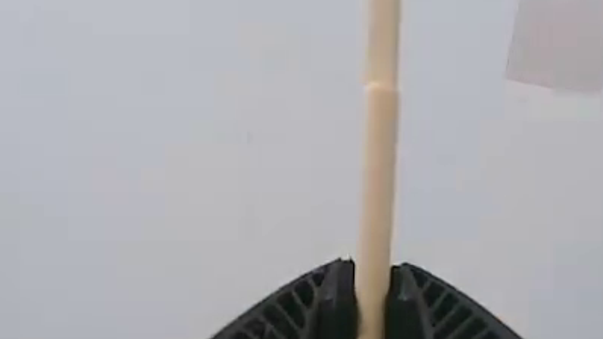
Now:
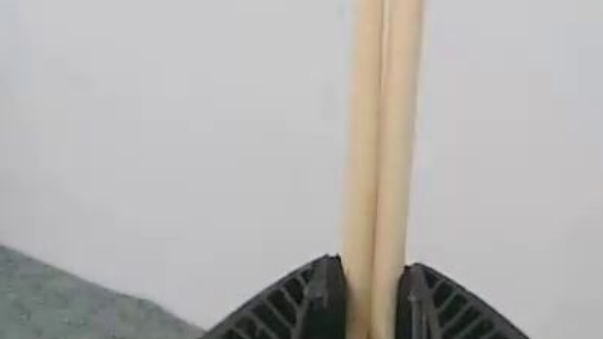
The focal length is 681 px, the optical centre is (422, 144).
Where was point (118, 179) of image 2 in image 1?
out of view
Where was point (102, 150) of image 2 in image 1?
[12, 325]
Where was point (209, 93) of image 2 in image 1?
[126, 235]
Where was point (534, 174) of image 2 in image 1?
[472, 253]
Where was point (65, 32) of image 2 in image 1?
out of view
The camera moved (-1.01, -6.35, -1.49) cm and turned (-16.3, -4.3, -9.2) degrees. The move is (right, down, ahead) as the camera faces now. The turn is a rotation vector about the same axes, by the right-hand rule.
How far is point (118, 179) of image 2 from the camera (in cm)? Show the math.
In image 1: out of view, so can't triangulate
Depth by eye: about 52.9 cm
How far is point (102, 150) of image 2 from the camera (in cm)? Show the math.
In image 1: (12, 325)
Lens distortion: small
Corrected for the turn = (12, 325) rotated by (16.3, 4.3, 9.2) degrees = (79, 65)
Parallax in y = 65 - 150 = -85 px
Pixels from centre = 65 - 144 = -79 px
Depth = (focal length * move down - pixels from centre * move ahead) / parallax = (681 * (-6.35) - (-79) * (-1.49)) / (-85) = (-4324.35 - 117.71) / (-85) = -4442.06 / (-85) = 52.3 cm
